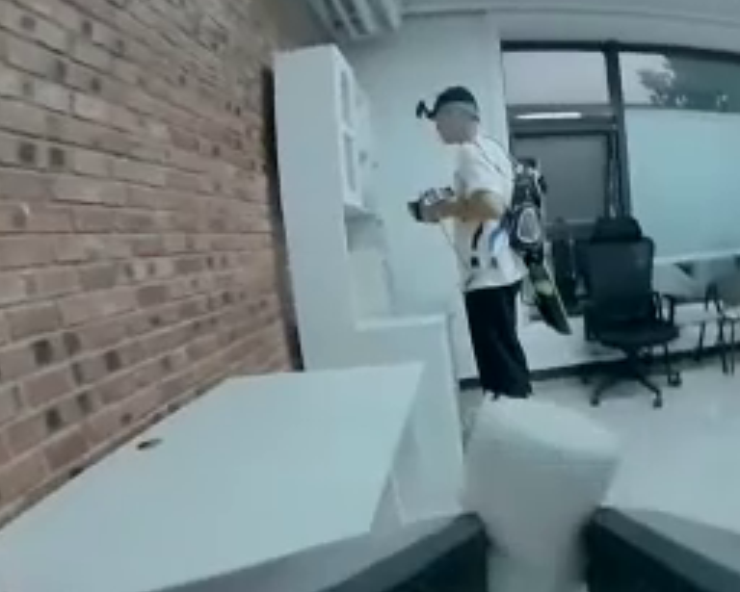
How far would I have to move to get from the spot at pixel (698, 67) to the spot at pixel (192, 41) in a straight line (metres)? About 3.43 meters.
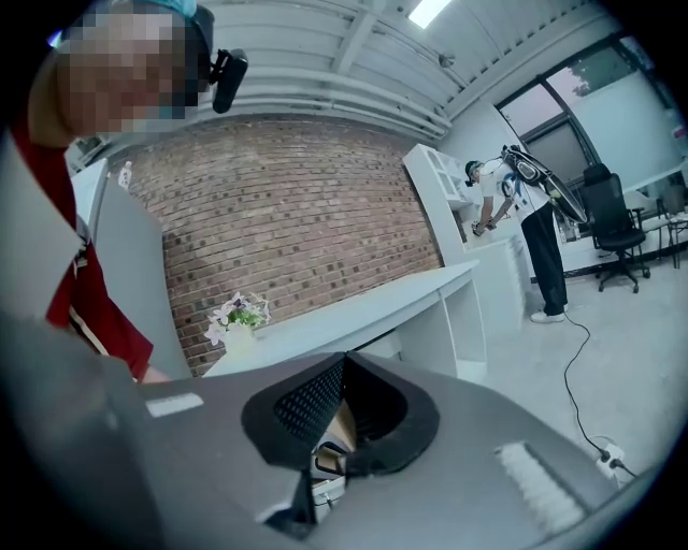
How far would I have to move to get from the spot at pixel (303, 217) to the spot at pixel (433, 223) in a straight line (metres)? About 1.20 meters.
